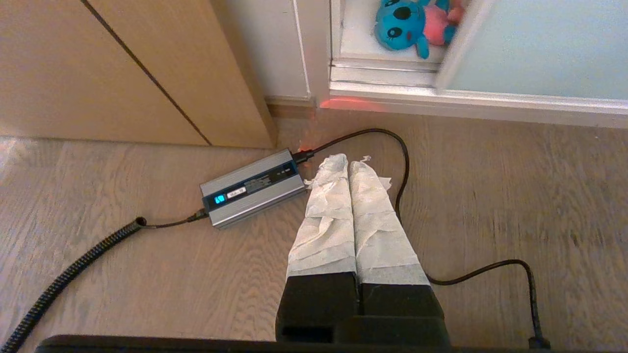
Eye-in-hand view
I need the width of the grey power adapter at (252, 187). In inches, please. Around 4.2 inches, I'd say.
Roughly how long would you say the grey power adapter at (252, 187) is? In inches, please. I'd put the grey power adapter at (252, 187) at 8.8 inches.
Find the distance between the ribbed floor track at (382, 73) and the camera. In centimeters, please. The camera is 77.7 centimeters from the ribbed floor track at (382, 73).
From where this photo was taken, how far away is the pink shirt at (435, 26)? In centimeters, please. Roughly 72.5 centimeters from the viewpoint.
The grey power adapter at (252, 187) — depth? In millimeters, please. Maybe 719 millimeters.
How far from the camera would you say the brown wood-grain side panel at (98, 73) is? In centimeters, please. Estimated at 53.6 centimeters.
